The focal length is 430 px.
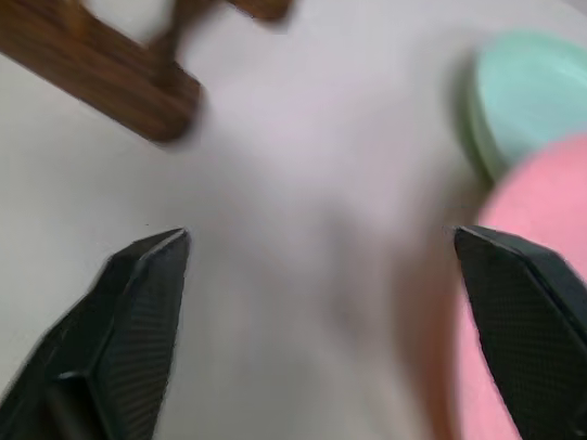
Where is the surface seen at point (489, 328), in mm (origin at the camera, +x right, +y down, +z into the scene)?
(39, 22, 87)

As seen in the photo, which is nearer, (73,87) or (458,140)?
(73,87)

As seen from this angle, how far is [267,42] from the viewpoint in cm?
21.6

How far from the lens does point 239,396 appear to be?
0.122 m

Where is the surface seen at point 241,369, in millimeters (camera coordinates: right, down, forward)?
(-16, 44, 128)

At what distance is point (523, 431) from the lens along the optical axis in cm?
7.6

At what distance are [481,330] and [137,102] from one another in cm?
12.9

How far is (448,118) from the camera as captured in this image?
23.1 centimetres

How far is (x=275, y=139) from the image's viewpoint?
0.182 metres

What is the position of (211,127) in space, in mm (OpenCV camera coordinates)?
(-34, -38, 174)

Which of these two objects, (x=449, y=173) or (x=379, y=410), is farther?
(x=449, y=173)

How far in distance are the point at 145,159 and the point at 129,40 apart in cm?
4.5

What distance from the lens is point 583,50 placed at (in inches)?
11.55

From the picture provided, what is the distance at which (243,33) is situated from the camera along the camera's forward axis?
0.702 ft

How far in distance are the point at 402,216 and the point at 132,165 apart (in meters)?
0.111

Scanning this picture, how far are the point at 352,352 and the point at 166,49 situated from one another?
124 millimetres

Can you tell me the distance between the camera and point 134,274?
2.82 inches

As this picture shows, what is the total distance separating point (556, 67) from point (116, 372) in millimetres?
331

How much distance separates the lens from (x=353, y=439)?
13.2 centimetres
